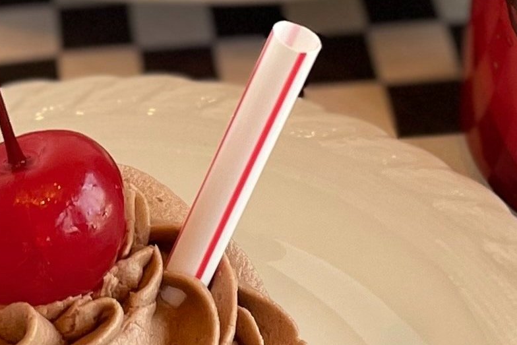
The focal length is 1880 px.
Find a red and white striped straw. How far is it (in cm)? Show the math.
Position in the image: (244, 150)
Edge pixels: (186, 274), (302, 26)
Apparent span = √((302 - 186)² + (274 - 26)²) = 274 px
Physical span ≈ 3.6 cm
Depth = focal length × physical span / apparent span = 1880 × 3.6 / 274 = 24.7 cm
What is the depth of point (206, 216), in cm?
25.3
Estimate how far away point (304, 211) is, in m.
0.319
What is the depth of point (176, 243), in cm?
25.9
